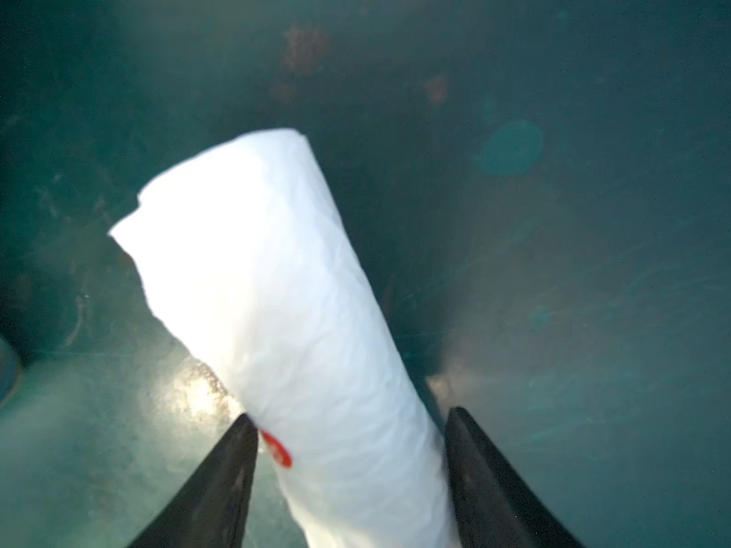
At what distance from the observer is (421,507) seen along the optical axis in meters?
0.073

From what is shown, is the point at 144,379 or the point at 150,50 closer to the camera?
the point at 150,50

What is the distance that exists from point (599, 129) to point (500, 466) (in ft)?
0.303

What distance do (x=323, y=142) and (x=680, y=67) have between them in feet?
0.337

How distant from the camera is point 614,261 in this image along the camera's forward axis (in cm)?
10.7

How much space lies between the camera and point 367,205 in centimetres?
9.8

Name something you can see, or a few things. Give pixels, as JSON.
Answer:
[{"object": "white roll", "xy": [279, 308]}]

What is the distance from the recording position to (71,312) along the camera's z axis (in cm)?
10.1

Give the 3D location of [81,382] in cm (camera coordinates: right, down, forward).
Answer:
(-10.9, 3.9, 10.8)

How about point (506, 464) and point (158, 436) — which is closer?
point (506, 464)

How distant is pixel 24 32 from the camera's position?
8.0cm

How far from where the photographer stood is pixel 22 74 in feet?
0.272

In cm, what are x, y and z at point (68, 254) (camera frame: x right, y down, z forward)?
(-10.3, -0.6, 9.6)

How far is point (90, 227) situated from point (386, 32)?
0.365 feet

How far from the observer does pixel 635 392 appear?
11.8cm

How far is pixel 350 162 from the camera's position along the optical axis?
0.311ft

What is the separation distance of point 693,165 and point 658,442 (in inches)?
3.52
